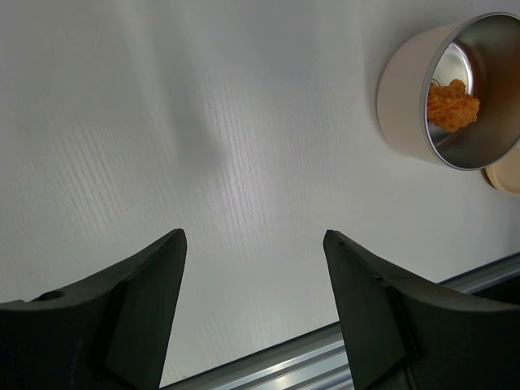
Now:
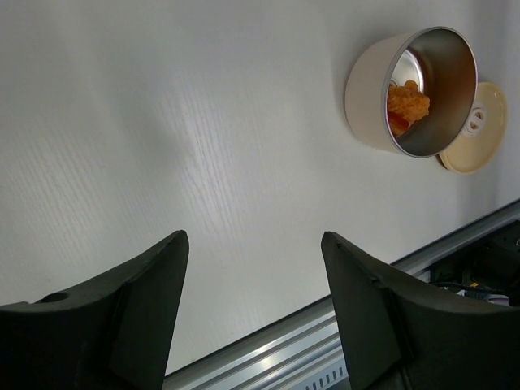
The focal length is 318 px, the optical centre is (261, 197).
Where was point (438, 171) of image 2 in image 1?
[483, 189]
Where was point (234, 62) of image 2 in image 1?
[251, 51]
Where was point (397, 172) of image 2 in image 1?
[435, 186]
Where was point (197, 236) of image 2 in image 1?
[199, 242]
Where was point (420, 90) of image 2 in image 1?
[468, 92]
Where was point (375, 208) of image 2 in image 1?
[406, 226]
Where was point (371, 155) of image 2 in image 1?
[405, 165]
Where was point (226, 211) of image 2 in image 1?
[233, 217]
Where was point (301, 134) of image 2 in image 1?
[323, 136]
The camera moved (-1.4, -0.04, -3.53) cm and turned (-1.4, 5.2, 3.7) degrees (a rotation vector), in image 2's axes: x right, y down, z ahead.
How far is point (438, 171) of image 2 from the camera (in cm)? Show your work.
Same point in image 1: (483, 189)
Lens distortion: small
With the camera's turn undone = (483, 189) rotated by (1.4, -5.2, -3.7) degrees = (442, 169)
Disparity in x = 442 − 438 = 4 px, too small to triangulate
Estimated depth ≈ 41.1 cm
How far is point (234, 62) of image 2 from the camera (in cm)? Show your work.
Same point in image 1: (251, 51)
Lens distortion: small
With the camera's turn undone = (251, 51) rotated by (1.4, -5.2, -3.7) degrees = (212, 42)
Disparity in x = 212 − 234 = -22 px
Pixels from centre = 212 − 261 = -49 px
Depth = (focal length × move right − pixels from centre × move ahead) / disparity = (318 × (-1.4) − (-49) × (-3.53)) / (-22) = (-445.2 − 172.97) / (-22) = -618.17 / (-22) = 28.1 cm
